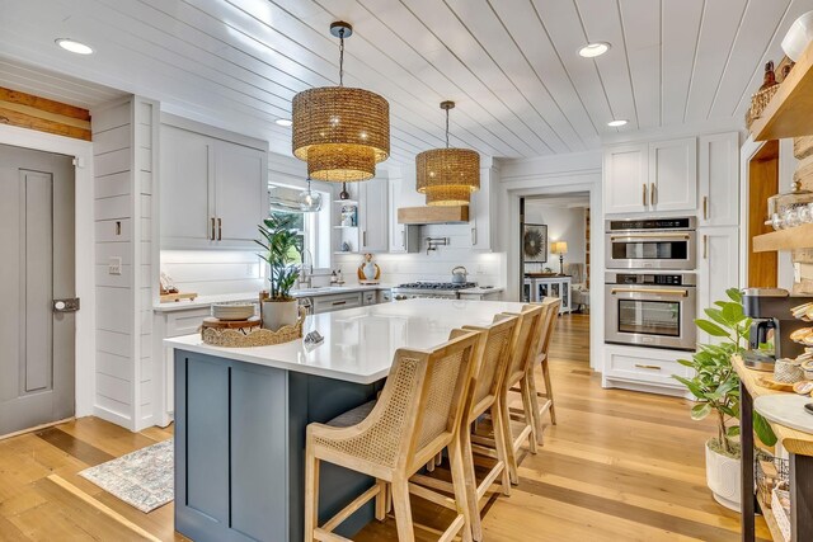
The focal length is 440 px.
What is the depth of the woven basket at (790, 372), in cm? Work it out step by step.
Edges: (773, 371), (802, 371)
Real span ≈ 8.5 cm
Apparent span = 802 - 773 = 29 px
Depth = focal length * real span / apparent span = 440 * 8.5 / 29 = 129.0 cm
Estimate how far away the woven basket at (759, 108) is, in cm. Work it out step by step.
Edges: (776, 83), (747, 127)
Real span ≈ 19.3 cm
Apparent span = sqrt((776 - 747)^2 + (127 - 83)^2) = 53 px
Depth = focal length * real span / apparent span = 440 * 19.3 / 53 = 160.2 cm
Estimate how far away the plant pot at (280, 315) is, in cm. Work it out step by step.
Edges: (261, 315), (299, 315)
Real span ≈ 17.2 cm
Apparent span = 299 - 261 = 38 px
Depth = focal length * real span / apparent span = 440 * 17.2 / 38 = 199.2 cm
